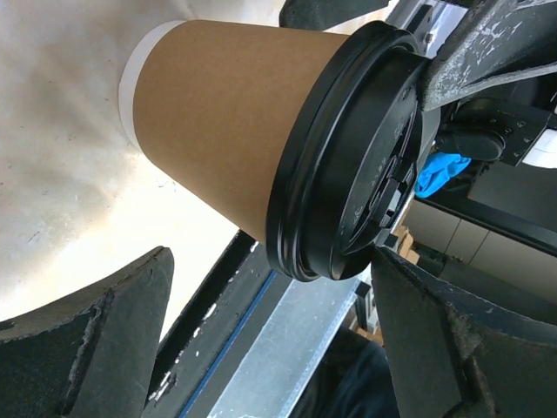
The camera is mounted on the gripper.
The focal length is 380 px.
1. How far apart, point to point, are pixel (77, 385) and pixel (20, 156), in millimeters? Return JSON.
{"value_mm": 84}
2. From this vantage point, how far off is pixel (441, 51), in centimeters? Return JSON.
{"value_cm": 10.7}
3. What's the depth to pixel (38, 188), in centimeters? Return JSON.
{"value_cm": 13.3}
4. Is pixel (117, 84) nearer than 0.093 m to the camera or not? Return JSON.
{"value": false}
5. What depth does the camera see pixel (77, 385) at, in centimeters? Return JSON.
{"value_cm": 7.7}
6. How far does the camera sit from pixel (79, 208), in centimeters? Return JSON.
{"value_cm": 15.1}
